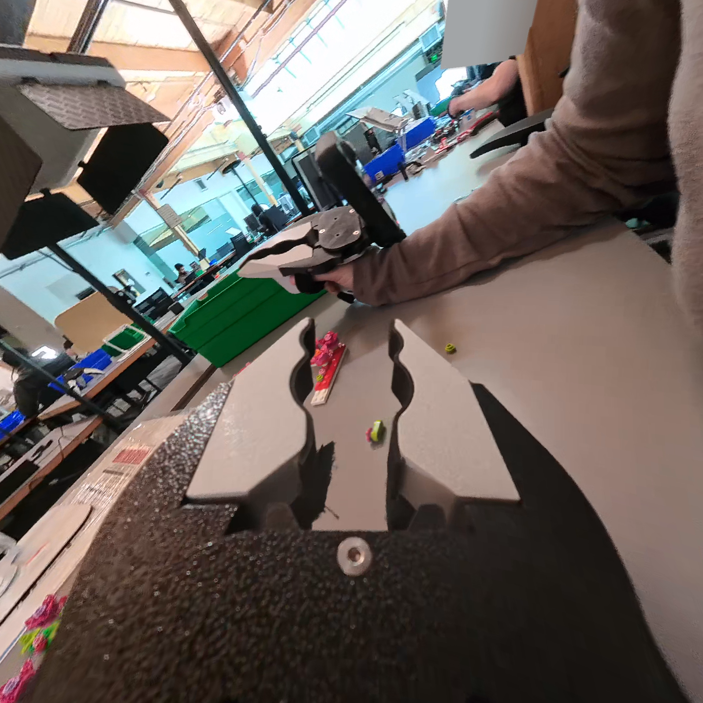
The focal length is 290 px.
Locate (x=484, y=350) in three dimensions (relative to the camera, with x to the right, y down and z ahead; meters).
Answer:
(0.098, -0.001, 0.217)

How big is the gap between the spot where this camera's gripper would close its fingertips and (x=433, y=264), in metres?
0.19

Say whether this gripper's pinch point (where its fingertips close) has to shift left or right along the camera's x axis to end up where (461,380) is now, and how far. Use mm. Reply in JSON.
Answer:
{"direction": "right", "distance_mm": 35}

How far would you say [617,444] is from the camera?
0.430 ft

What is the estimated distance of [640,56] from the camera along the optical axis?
17.6 centimetres

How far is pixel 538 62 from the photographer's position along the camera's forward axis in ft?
3.51

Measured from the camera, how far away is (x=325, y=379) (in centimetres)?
29.0

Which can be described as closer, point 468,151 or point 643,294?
point 643,294

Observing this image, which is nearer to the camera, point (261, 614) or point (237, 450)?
point (261, 614)

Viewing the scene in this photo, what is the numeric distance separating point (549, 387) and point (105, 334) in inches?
81.19

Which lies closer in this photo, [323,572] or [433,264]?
[323,572]

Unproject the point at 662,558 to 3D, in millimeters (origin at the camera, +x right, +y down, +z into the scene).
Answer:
(106, 70, 100)

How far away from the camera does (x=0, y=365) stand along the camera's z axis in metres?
3.44

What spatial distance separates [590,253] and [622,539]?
0.21m

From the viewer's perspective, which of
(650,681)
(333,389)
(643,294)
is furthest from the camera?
(333,389)

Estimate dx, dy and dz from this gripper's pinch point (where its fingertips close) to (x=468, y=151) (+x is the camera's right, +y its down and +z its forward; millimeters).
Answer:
(388, -653, 831)

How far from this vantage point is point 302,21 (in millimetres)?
4874

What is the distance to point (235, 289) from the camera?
470 mm

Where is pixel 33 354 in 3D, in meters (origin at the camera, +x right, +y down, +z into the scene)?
(-3.153, 0.031, 2.925)

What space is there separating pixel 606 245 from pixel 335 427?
0.846 feet

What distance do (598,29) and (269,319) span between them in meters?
0.46

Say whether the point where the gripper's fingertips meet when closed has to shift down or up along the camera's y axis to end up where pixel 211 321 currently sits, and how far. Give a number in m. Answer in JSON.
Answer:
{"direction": "up", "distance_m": 0.034}

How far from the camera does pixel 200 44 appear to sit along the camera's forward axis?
45.12 inches

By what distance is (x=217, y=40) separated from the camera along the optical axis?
477.2cm

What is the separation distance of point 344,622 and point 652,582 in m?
0.12

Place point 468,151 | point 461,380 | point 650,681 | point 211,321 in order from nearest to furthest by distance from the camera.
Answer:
point 650,681 < point 461,380 < point 211,321 < point 468,151
